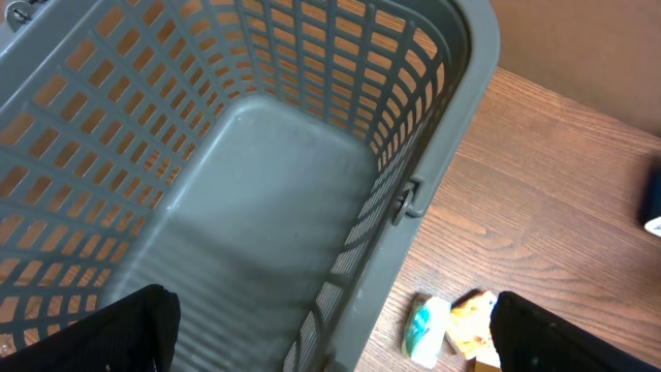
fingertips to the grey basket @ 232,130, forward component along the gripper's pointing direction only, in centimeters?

roughly 37.8 centimeters

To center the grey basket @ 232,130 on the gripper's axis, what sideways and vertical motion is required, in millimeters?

left: 136 millimeters, down: 62 millimeters

